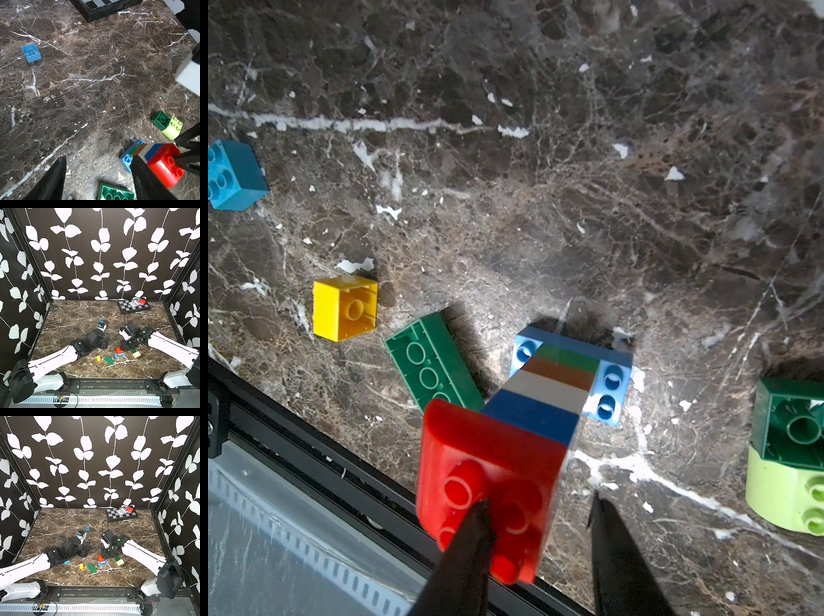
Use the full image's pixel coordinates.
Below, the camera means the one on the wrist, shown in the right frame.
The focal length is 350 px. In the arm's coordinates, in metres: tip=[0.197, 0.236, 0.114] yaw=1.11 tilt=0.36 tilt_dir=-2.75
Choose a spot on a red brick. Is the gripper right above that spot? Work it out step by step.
Red brick: at (477, 453)
Going straight down, the gripper lands at: (540, 514)
Offset right in the image ≈ -0.017 m
Offset up in the image ≈ 0.015 m
Image right, in the arm's axes = (cos(yaw), sin(yaw)) = (cos(1.11), sin(1.11)) = (0.445, 0.896)
Image up, in the arm's axes = (-sin(yaw), cos(yaw)) = (-0.896, 0.445)
Move = offset right × image right + offset up × image up = -0.017 × (0.445, 0.896) + 0.015 × (-0.896, 0.445) = (-0.021, -0.009) m
Goal = tip + move = (0.197, 0.236) + (-0.021, -0.009) = (0.176, 0.227) m
Distance to move = √((-0.021)² + (-0.009)²) = 0.023 m
Lined up (within 0.02 m)? 0.023 ≥ 0.02, so no
